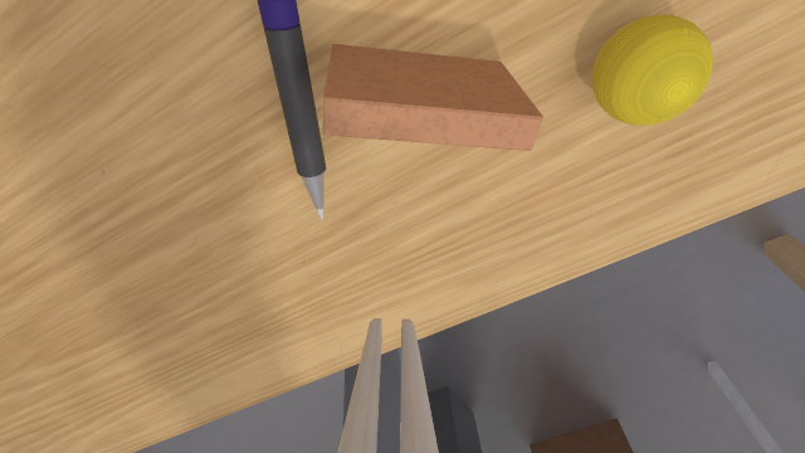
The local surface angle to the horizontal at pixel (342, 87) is 90°.
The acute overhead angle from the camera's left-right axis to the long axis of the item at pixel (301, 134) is 88°.
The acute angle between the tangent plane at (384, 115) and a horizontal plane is 0°.
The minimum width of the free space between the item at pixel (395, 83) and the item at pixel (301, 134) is 9mm.
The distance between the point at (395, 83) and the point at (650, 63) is 95mm.
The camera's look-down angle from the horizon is 50°.
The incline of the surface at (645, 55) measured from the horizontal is 52°.
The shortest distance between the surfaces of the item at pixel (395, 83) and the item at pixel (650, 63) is 35mm.
